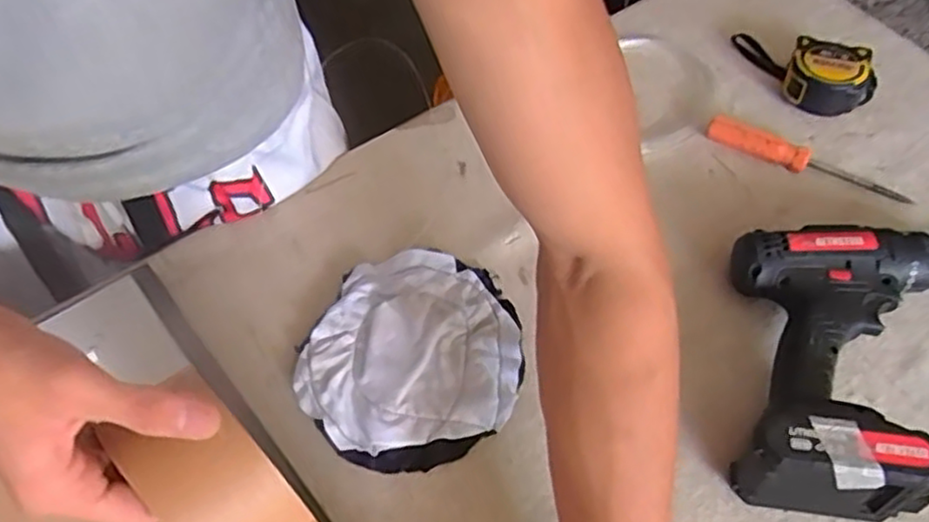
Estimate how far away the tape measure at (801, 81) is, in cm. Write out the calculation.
Edges: (732, 46), (875, 72)
Actual size parallel to the image plane ~ 13.1 cm
Size in the image = sqrt((875 - 732)**2 + (72 - 46)**2) = 145 px
Focal length ~ 690 px
Depth = focal length * actual size / size in the image = 690 * 13.1 / 145 = 62.3 cm
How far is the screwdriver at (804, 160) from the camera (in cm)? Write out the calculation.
Edges: (708, 124), (910, 205)
Actual size parallel to the image plane ~ 18.1 cm
Size in the image = sqrt((910 - 708)**2 + (205 - 124)**2) = 218 px
Depth = focal length * actual size / size in the image = 690 * 18.1 / 218 = 57.3 cm
